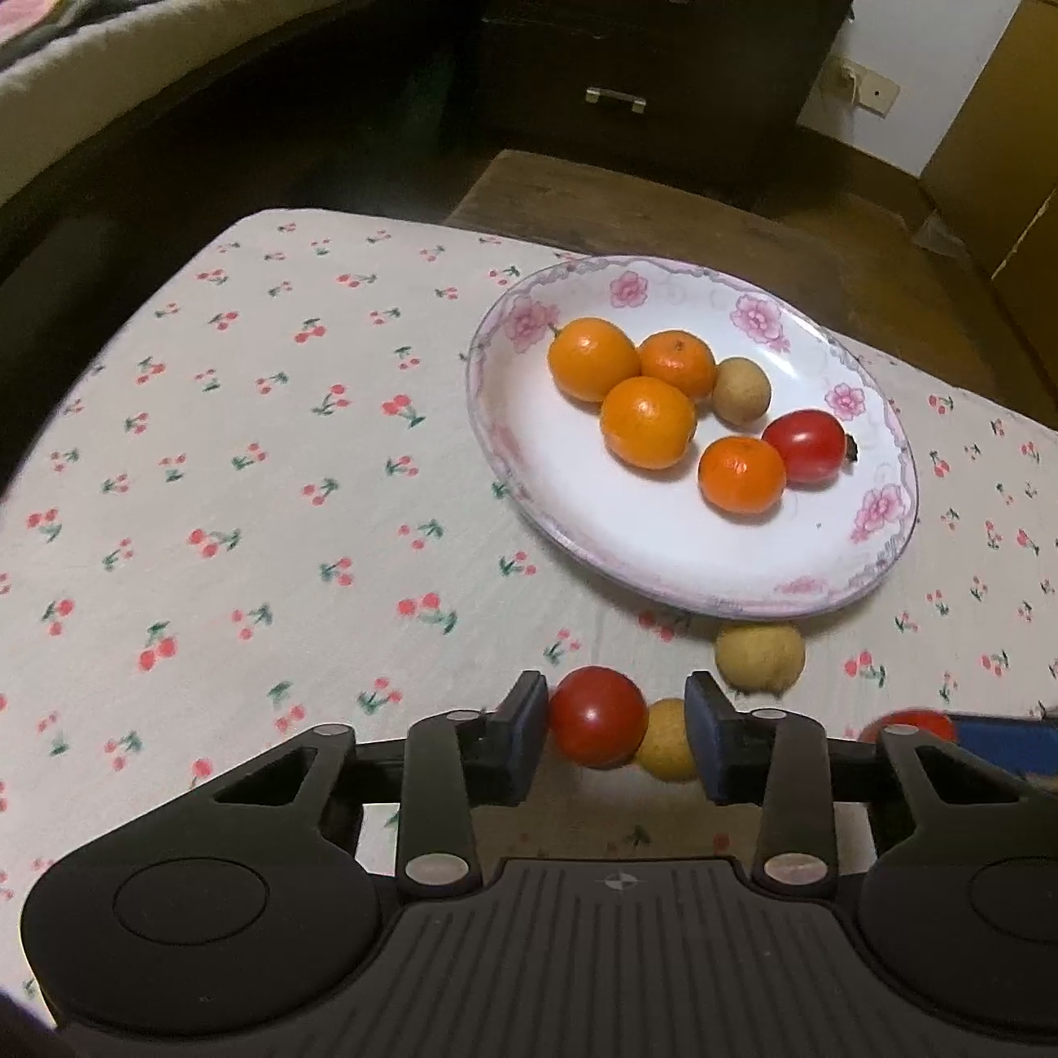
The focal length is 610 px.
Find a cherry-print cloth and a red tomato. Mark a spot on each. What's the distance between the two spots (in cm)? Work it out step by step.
Cherry-print cloth: at (257, 531), depth ≈ 18.4 cm
Red tomato: at (596, 706), depth ≈ 14.3 cm
Difference across the image ≈ 12.7 cm
Depth difference = 18.4 − 14.3 = 4.1 cm
Straight-line distance = √(difference across the image² + depth difference²) = √(12.7² + 4.1²) = 13.3 cm
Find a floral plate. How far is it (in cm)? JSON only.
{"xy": [646, 531], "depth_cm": 22.0}
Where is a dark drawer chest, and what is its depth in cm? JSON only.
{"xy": [692, 89], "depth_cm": 72.6}
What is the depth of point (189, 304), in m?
0.224
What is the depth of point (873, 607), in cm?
23.7
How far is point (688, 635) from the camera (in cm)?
21.0
